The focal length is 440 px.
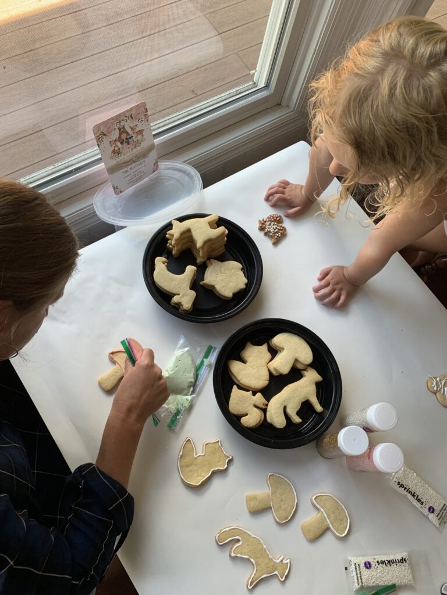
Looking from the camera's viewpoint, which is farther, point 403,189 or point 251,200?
point 251,200

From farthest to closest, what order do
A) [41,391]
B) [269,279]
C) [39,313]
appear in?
1. [269,279]
2. [41,391]
3. [39,313]

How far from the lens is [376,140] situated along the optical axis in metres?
0.68

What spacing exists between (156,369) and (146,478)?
0.18 metres

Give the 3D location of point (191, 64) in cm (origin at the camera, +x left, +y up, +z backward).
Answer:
(8, 59, -112)

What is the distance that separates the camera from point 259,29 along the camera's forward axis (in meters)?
1.16

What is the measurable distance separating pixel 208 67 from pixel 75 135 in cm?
40

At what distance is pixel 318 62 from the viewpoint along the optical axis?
120 cm

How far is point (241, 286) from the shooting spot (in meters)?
0.89

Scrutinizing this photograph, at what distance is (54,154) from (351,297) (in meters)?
0.77

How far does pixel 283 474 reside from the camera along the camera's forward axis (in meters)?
0.77

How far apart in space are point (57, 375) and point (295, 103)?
1.03 metres

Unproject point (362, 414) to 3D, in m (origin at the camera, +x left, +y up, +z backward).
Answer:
(-0.23, -0.20, -0.74)

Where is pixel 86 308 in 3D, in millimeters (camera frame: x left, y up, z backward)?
(272, -21, -877)

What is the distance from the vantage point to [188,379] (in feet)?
2.69

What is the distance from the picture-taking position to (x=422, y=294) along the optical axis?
977 millimetres

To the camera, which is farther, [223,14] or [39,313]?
[223,14]

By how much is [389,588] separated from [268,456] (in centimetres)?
28

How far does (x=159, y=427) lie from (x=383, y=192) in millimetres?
599

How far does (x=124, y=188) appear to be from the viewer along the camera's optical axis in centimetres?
101

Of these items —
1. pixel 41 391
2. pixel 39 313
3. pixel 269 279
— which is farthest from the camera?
pixel 269 279

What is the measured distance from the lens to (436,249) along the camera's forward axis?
1.29 m

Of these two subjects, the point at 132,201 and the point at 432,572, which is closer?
the point at 432,572
